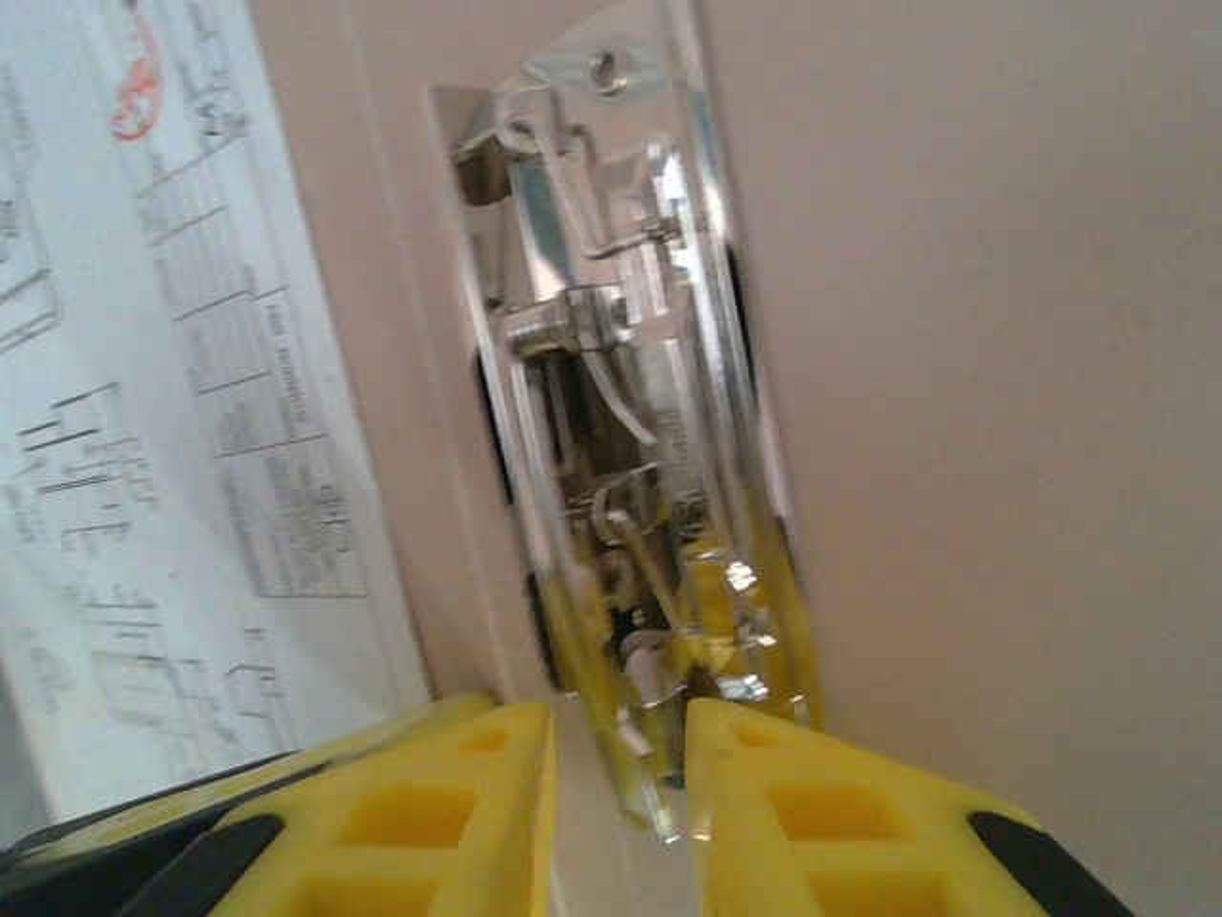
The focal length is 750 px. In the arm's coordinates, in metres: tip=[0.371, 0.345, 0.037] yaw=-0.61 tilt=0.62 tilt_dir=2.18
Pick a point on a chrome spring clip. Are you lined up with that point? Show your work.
Chrome spring clip: pixel (611, 383)
Going straight down, the gripper lands at: (650, 706)
Error right in the image ≈ -0.008 m
Error up in the image ≈ 0.042 m
Image right, in the arm's axes = (cos(yaw), sin(yaw)) = (cos(-0.61), sin(-0.61)) = (0.820, -0.573)
Image up, in the arm's axes = (-sin(yaw), cos(yaw)) = (0.573, 0.820)
Move = error right × image right + error up × image up = -0.008 × (0.820, -0.573) + 0.042 × (0.573, 0.820) = (0.018, 0.039) m
New position = tip + move = (0.371, 0.345) + (0.018, 0.039) = (0.389, 0.384) m
Length of the move = √(0.018² + 0.039²) = 0.043 m
Lined up (within 0.02 m)? 0.043 ≥ 0.02, so no
